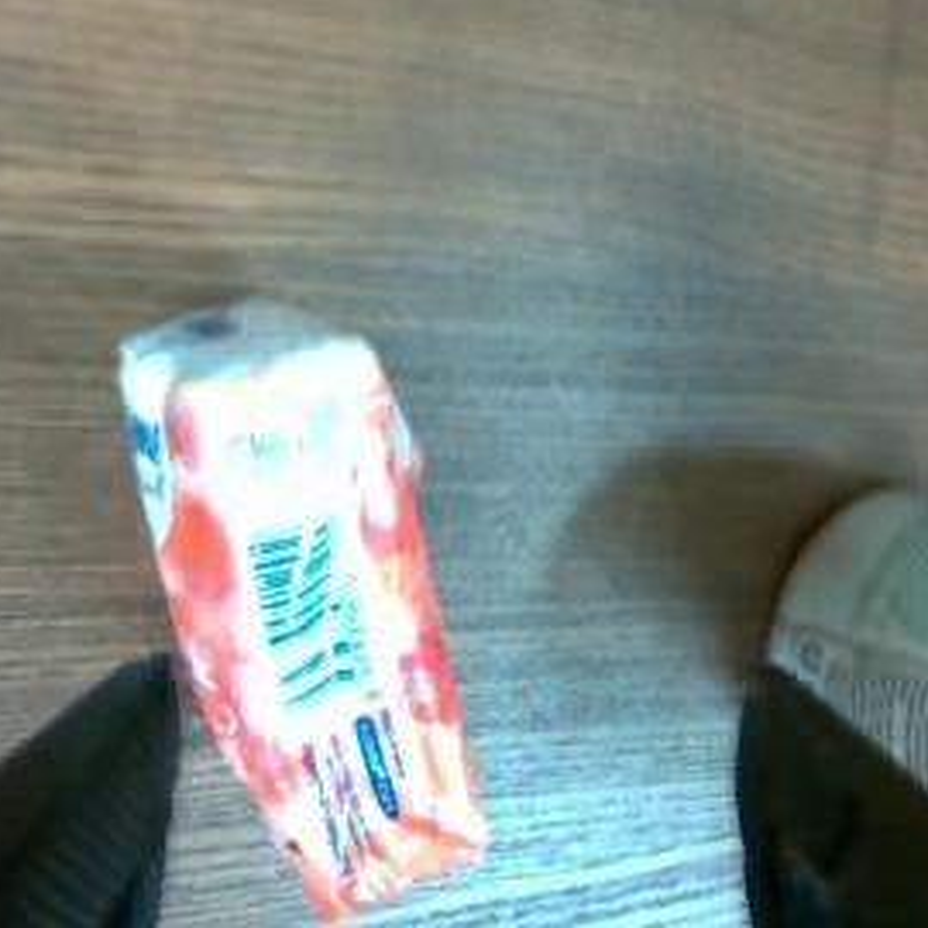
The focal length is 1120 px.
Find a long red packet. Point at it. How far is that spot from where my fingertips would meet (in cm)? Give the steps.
Where the fingertips would meet: pixel (454, 716), depth ≈ 9.5 cm
Long red packet: pixel (273, 445), depth ≈ 12.3 cm
Ahead = object depth − fingertip depth = 12.3 − 9.5 = 2.8 cm
Right of the fingertips ≈ -2.0 cm
Down from the fingertips ≈ -2.0 cm
Total distance = √(ahead² + right² + down²) = √(2.8² + (-2.0)² + (-2.0)²) = 4.0 cm
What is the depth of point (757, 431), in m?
0.233
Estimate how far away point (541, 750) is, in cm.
21.3
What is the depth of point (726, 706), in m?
0.234
